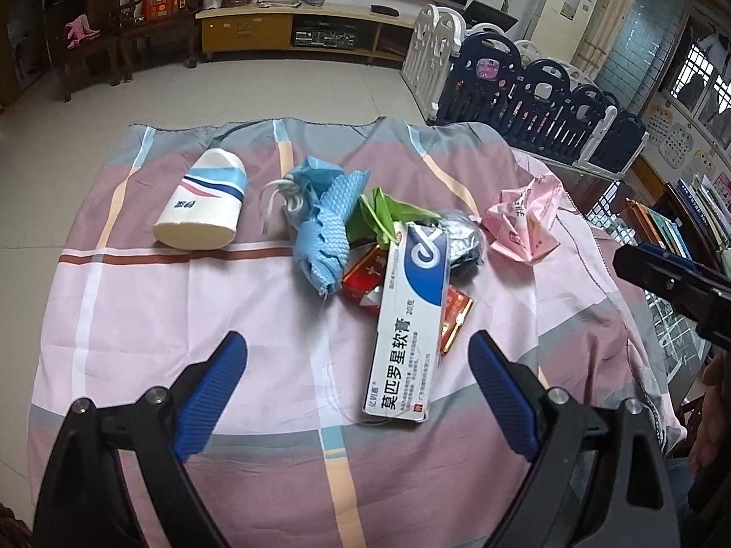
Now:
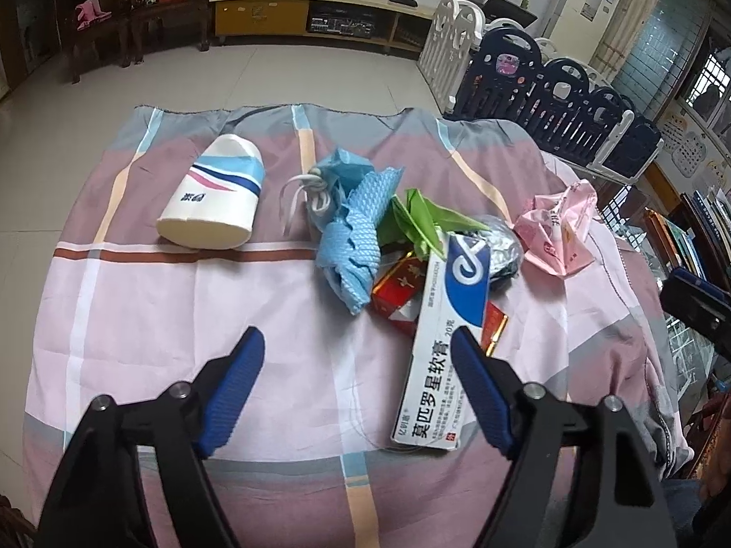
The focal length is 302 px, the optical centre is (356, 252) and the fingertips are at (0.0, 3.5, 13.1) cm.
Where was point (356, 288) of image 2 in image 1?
[325, 274]
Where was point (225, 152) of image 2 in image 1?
[212, 164]
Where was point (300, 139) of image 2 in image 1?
[280, 151]
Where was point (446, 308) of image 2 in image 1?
[406, 290]
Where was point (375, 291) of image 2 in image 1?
[346, 280]
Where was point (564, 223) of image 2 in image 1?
[529, 213]
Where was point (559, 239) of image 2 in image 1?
[525, 228]
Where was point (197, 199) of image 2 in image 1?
[188, 206]
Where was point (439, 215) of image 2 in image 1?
[397, 208]
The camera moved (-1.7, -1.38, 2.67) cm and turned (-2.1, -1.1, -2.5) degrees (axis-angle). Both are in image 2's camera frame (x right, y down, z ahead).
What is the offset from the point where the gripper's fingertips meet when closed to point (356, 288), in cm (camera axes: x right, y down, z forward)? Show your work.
In image 1: (325, 274)
Lens distortion: small
Without the rotation = (325, 274) rotated by (2.1, 1.1, 2.5) degrees = (330, 262)
Disparity in x = 330 − 356 = -26 px
Pixels from centre = 330 − 356 = -26 px
Depth = (focal length × move right − pixels from centre × move ahead) ÷ disparity = (302 × (-1.7) − (-26) × 2.67) ÷ (-26) = (-513.4 − (-69.42)) ÷ (-26) = -443.98 ÷ (-26) = 17.1 cm
Right of the camera = (x − centre x) × depth ÷ focal length = (356 − 356) × 17.1 ÷ 302 = 0.0 cm
Down from the camera = (y − centre y) × depth ÷ focal length = (288 − 252) × 17.1 ÷ 302 = 2.0 cm
From the fingertips = (right, down, depth) − fingertips = (0.0, 2.0, 17.1) − (0.0, 3.5, 13.1) = (0.0, -1.5, 4.0) cm
Would the fingertips close on that exact spot? no
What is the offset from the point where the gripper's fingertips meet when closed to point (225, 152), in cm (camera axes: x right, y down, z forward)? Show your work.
In image 1: (212, 164)
Lens distortion: too large to triangulate
Depth ≈ 21.7 cm
Right of the camera ≈ -10.5 cm
Down from the camera ≈ -8.0 cm
From the fingertips = (right, down, depth) − fingertips = (-10.5, -8.0, 21.7) − (0.0, 3.5, 13.1) = (-10.5, -11.5, 8.6) cm
Would the fingertips close on that exact spot? no
